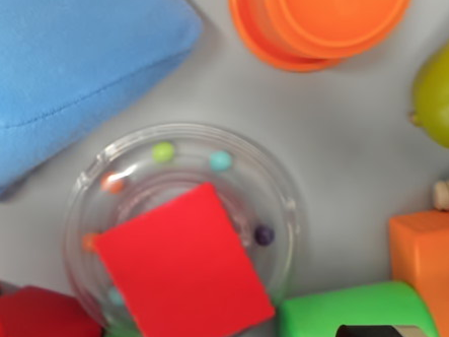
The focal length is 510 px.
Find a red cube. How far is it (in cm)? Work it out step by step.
Location: (178, 264)
Edges: (127, 304), (242, 247)
Apparent span = √((242 - 127)² + (304 - 247)²) = 128 px
Actual span ≈ 3.9 cm
Depth = focal length × actual span / apparent span = 510 × 3.9 / 128 = 15.5 cm
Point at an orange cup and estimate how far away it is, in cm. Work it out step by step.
Location: (306, 13)
Edges: (232, 14), (402, 14)
Apparent span = 402 - 232 = 170 px
Actual span ≈ 5.1 cm
Depth = focal length × actual span / apparent span = 510 × 5.1 / 170 = 15.3 cm
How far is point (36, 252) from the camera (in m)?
0.19
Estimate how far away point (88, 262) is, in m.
0.18
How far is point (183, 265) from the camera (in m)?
0.15
